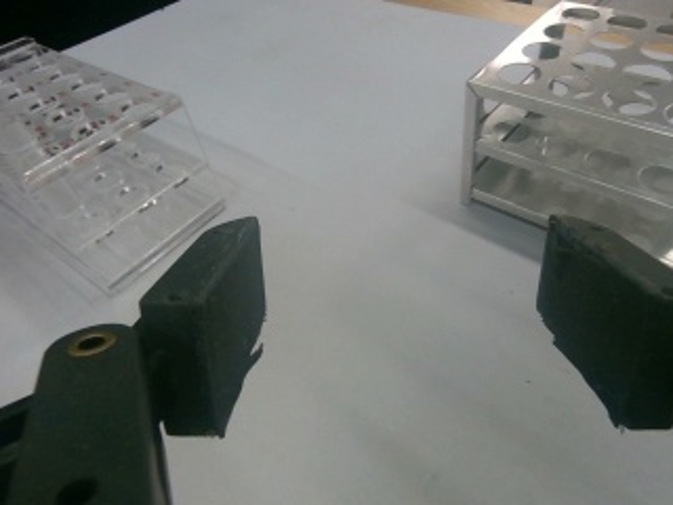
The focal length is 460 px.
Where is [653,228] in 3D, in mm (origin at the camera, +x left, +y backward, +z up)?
(-141, -192, 11)

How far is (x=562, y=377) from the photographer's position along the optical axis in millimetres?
175

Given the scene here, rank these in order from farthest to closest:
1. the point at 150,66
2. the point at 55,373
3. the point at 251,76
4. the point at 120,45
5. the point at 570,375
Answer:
the point at 120,45
the point at 150,66
the point at 251,76
the point at 570,375
the point at 55,373

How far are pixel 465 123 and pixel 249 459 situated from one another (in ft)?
0.567

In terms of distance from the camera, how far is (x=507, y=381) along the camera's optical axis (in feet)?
0.580

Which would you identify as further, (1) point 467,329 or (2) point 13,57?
(2) point 13,57

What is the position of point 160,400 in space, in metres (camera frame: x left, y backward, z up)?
(0.028, -0.074, -0.023)

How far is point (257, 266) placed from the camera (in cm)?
9.8

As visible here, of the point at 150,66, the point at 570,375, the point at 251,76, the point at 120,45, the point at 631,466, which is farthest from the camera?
the point at 120,45

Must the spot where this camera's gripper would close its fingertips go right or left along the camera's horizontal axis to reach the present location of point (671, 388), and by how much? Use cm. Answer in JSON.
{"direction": "right", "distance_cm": 3.7}

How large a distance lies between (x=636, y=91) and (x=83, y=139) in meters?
0.232

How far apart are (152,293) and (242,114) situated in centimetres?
29.9

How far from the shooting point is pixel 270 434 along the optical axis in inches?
7.01

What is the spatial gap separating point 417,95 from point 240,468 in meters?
0.272

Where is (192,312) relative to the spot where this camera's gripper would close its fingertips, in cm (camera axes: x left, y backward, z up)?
(3.8, 4.1, -0.2)

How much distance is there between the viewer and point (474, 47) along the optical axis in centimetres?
37.5

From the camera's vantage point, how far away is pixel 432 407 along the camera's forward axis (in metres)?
0.175

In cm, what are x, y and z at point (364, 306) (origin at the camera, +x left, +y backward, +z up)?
(-1.4, -21.3, -2.5)

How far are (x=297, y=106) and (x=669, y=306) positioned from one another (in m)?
0.315

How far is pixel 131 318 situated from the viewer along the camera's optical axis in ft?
0.749

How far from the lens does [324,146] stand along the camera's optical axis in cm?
30.6

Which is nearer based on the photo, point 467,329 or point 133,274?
point 467,329

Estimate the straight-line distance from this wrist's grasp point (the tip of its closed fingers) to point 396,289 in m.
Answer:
0.106

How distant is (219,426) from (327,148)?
24.8 centimetres

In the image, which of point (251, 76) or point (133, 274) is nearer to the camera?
point (133, 274)

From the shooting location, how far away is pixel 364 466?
0.540 ft

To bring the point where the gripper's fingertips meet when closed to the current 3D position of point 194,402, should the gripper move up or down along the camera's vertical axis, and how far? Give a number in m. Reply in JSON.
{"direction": "down", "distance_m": 0.017}
